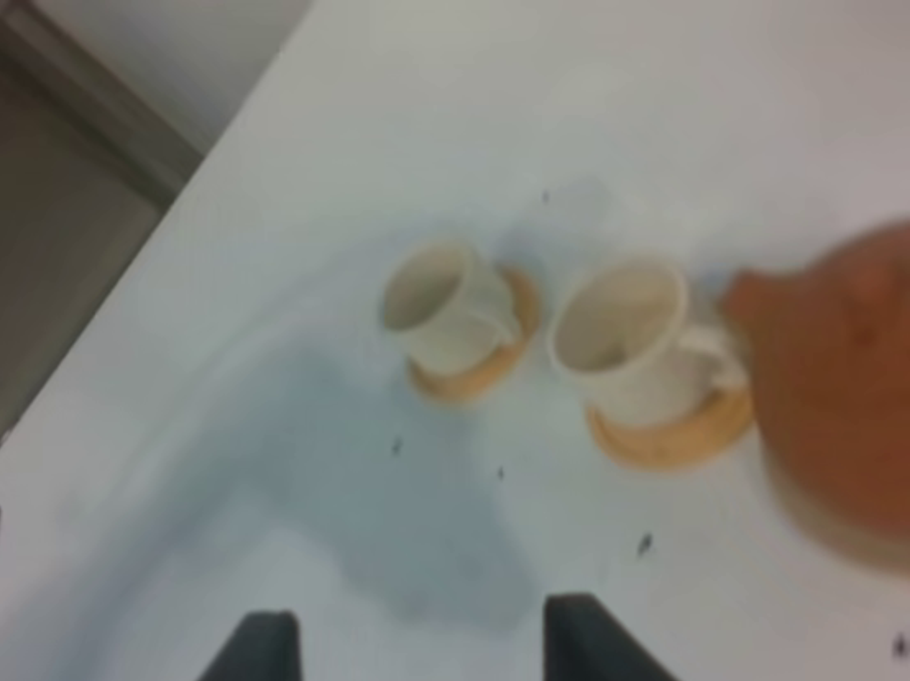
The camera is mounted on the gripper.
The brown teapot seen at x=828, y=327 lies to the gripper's right.
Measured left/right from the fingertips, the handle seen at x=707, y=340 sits 11.0 centimetres to the right.
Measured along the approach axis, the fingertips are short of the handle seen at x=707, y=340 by 21.3 centimetres.
